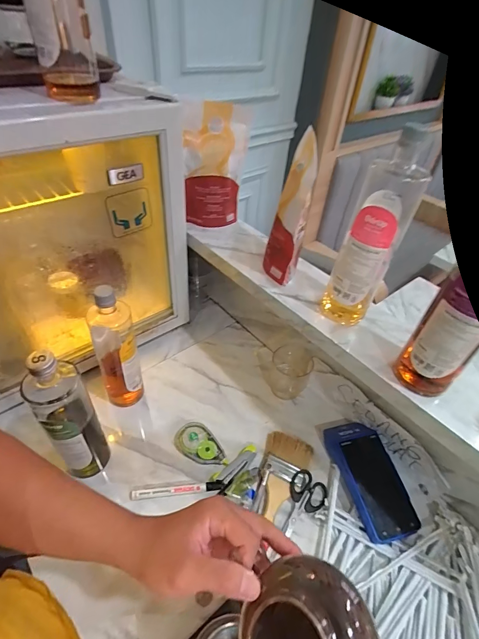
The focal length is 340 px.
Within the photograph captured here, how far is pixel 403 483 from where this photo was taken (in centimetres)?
62.2

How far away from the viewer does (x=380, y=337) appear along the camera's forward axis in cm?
51.8

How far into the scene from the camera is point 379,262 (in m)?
0.455

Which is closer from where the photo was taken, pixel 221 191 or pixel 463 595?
pixel 463 595

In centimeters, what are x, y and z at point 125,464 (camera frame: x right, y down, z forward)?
(-19.9, 25.4, 59.7)

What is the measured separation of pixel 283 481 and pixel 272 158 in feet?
4.221

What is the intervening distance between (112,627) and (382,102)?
6.601 feet

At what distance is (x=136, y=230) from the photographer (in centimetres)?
60.5

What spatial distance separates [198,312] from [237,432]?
1.157 ft

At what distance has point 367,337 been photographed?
516 mm

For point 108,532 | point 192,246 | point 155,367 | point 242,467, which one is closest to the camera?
point 108,532

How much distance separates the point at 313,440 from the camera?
2.156ft

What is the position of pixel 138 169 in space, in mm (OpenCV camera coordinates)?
(-161, -239, 542)

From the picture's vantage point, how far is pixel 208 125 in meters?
0.606

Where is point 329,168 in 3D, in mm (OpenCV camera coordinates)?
(381, -639, 1437)

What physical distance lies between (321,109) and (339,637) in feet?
4.588

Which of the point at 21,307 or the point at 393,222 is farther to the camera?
the point at 21,307

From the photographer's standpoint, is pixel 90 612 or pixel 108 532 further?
pixel 90 612

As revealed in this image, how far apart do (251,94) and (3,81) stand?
96.9cm

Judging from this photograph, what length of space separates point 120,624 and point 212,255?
0.572m

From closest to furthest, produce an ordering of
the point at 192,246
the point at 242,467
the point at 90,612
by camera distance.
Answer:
the point at 90,612, the point at 242,467, the point at 192,246

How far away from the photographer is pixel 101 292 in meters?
0.525

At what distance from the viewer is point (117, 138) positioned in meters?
0.494
